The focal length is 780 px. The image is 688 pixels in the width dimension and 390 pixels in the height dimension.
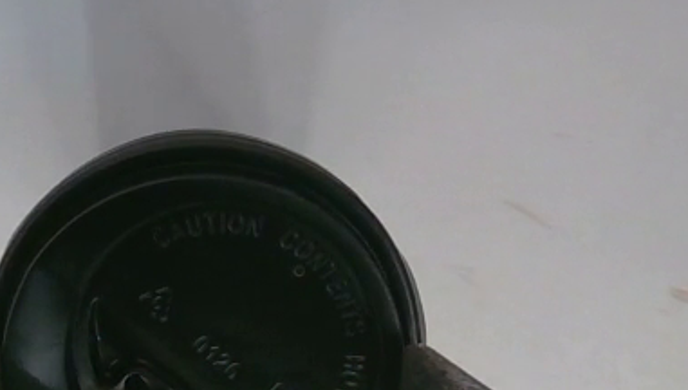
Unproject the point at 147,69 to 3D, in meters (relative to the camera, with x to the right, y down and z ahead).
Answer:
(-0.065, -0.041, 0.253)

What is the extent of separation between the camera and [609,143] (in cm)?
26.6

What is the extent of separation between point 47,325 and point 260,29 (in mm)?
143

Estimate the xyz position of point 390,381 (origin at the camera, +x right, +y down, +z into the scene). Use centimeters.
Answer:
(0.8, 3.5, 14.7)

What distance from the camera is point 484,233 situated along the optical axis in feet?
0.88

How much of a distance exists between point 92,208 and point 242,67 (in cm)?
12.7

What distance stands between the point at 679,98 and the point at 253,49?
0.442 ft

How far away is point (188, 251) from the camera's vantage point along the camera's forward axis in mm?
140

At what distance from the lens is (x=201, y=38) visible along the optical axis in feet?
0.83

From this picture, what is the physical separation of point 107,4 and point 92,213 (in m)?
0.14

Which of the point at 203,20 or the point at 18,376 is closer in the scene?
the point at 18,376

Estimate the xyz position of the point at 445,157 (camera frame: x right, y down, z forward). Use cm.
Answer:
(3.1, -1.1, 26.3)

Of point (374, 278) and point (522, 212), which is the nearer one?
point (374, 278)

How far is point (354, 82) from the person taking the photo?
0.26m

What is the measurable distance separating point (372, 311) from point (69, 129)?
0.499 ft

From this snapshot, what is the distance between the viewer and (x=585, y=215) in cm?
26.8

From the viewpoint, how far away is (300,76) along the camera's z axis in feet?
0.84

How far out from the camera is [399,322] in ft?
0.48

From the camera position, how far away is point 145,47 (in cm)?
25.3

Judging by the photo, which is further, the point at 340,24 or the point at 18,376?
the point at 340,24

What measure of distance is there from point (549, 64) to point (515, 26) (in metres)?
0.02
